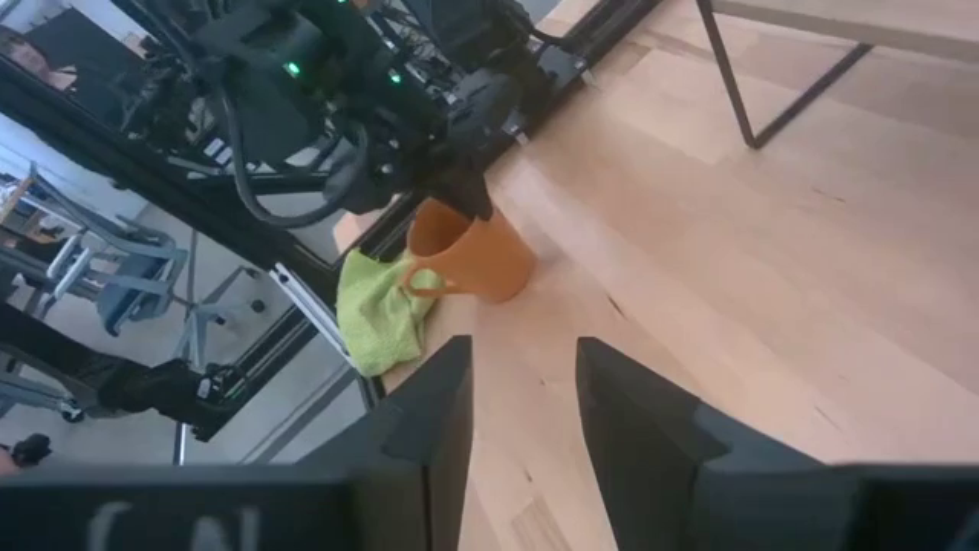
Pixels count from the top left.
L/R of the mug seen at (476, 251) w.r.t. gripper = left
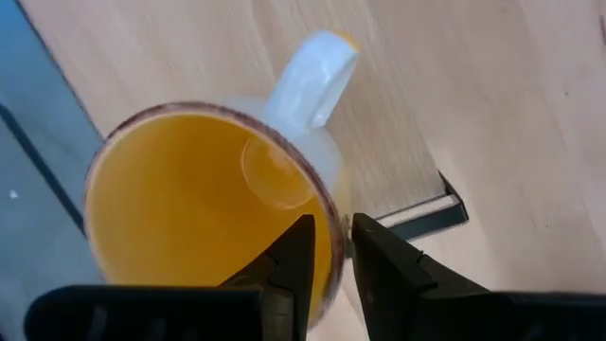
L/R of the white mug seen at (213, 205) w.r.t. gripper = left
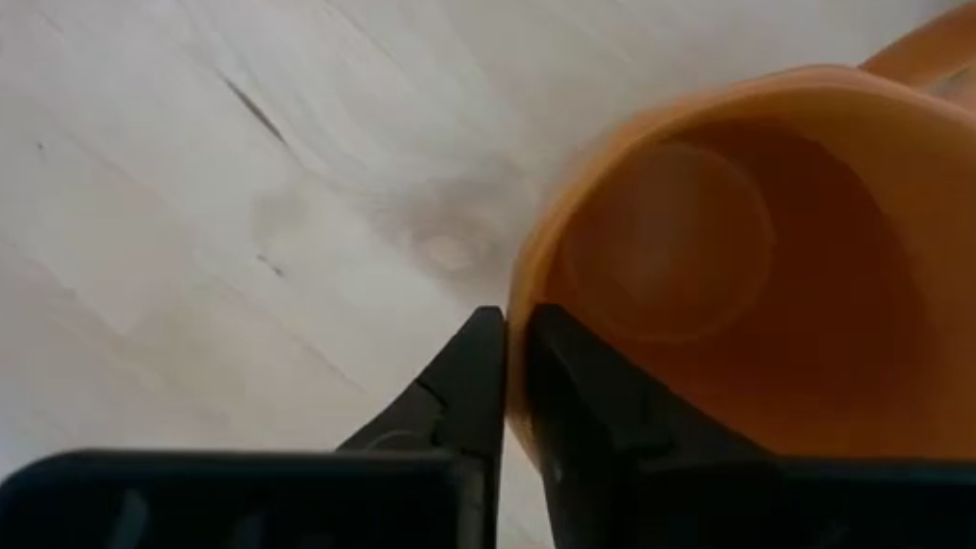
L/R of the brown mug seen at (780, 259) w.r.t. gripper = right
